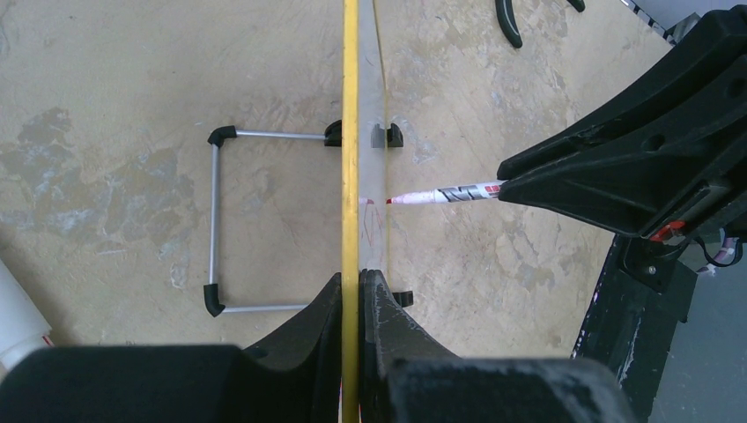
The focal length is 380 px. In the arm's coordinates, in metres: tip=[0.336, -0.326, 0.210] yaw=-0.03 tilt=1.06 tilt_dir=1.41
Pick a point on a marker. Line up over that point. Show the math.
Marker: pixel (478, 191)
Going straight down, the gripper lands at: (316, 286)
Error right in the image ≈ 0.084 m
Error up in the image ≈ 0.056 m
Image right, in the arm's axes = (cos(yaw), sin(yaw)) = (cos(-0.03), sin(-0.03)) = (1.000, -0.030)
Image up, in the arm's axes = (-sin(yaw), cos(yaw)) = (0.030, 1.000)
Move = error right × image right + error up × image up = 0.084 × (1.000, -0.030) + 0.056 × (0.030, 1.000) = (0.086, 0.053) m
Target = tip + move = (0.336, -0.326) + (0.086, 0.053) = (0.422, -0.273) m
Distance to move = √(0.086² + 0.053²) = 0.101 m
Already lined up (within 0.02 m)? 0.101 ≥ 0.02, so no
